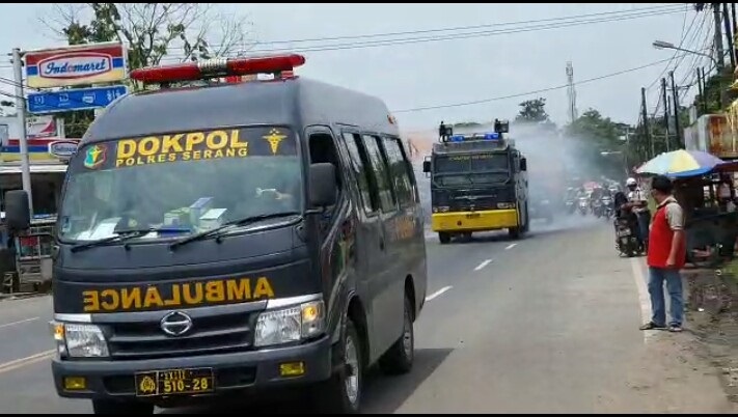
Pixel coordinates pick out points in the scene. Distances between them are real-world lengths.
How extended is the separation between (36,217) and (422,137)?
84.4 feet

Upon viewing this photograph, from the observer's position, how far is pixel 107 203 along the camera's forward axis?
6379mm

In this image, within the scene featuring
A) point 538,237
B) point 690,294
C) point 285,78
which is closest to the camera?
point 285,78

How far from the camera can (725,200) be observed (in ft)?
62.2

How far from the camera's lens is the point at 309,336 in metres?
5.94

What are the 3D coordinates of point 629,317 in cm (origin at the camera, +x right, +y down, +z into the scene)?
(329, 138, 1205)

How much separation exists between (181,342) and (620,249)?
54.9 feet

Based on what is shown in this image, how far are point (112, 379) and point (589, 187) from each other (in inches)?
2344

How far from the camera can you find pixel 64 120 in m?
44.6

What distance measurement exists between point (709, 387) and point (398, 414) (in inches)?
107

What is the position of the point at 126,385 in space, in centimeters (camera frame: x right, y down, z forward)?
(-152, 110, 596)

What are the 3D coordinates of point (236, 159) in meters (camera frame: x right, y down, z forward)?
(-0.89, -0.33, 6.41)

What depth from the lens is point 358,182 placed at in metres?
7.45

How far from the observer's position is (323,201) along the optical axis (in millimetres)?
6156

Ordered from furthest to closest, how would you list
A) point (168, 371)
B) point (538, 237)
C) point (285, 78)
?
point (538, 237)
point (285, 78)
point (168, 371)

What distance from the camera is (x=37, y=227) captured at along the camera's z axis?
85.0 ft

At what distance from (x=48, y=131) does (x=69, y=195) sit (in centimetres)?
4193

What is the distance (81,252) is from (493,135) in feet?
77.2

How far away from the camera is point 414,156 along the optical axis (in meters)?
46.4

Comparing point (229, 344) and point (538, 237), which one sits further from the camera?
point (538, 237)

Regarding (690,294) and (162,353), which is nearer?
(162,353)

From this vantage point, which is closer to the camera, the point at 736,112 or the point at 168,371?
the point at 168,371

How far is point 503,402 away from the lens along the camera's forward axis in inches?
291
